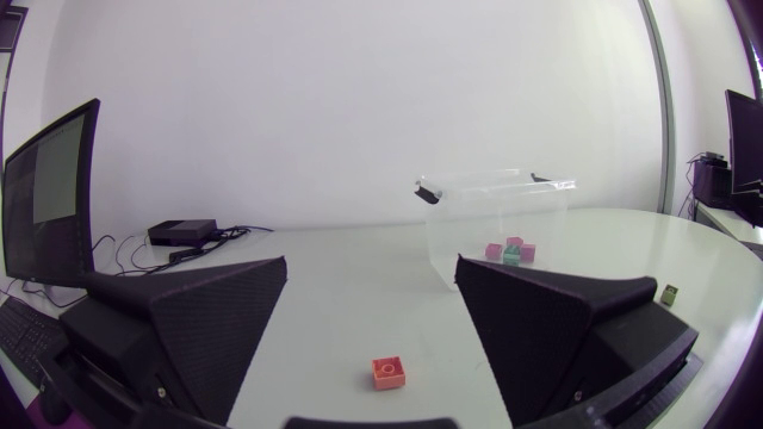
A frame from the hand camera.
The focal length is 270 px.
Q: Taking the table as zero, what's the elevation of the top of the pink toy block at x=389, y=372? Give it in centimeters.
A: Its top is 2.3 cm up.
